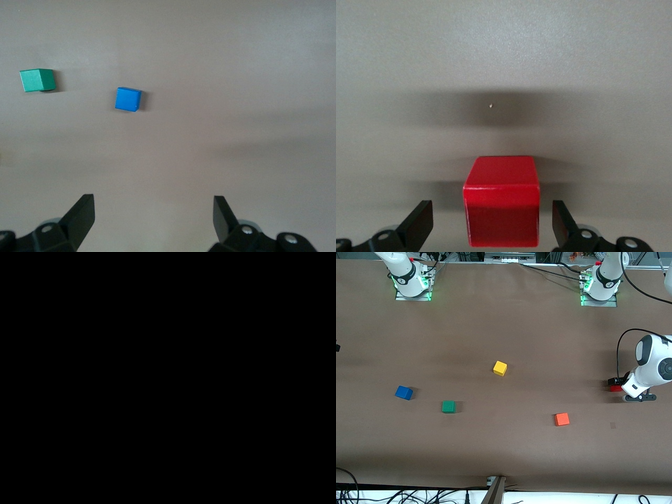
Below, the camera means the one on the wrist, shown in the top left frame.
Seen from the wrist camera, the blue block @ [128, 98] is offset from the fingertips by 3.2 inches left.
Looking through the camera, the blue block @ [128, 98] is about 18.5 inches away.
